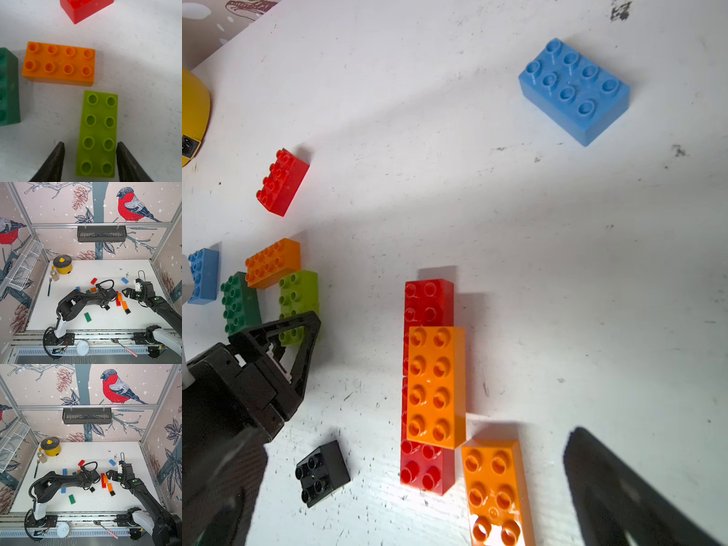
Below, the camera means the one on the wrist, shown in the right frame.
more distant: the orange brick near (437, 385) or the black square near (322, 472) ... The black square
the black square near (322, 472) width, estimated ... 38 mm
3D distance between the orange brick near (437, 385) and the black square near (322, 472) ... 131 mm
